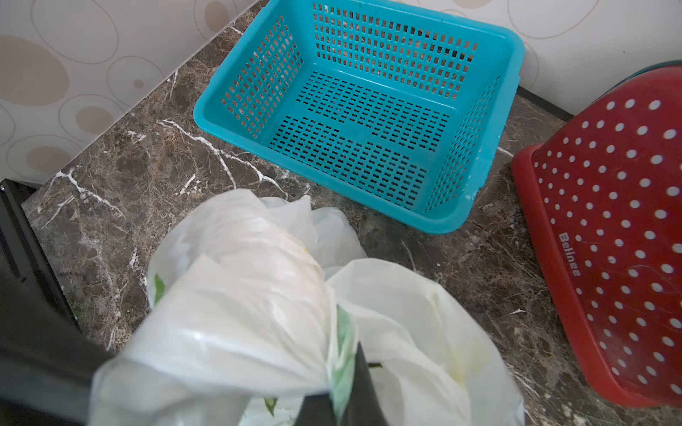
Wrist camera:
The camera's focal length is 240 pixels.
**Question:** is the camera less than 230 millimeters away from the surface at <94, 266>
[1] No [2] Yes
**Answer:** 1

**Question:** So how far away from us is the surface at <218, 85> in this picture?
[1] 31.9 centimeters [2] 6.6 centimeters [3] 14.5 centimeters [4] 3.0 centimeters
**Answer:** 1

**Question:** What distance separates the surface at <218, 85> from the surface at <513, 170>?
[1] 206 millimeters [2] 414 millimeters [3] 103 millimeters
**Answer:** 2

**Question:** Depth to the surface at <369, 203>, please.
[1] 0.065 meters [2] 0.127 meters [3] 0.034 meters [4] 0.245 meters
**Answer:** 4

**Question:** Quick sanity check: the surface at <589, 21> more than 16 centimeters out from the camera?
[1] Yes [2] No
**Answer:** 1

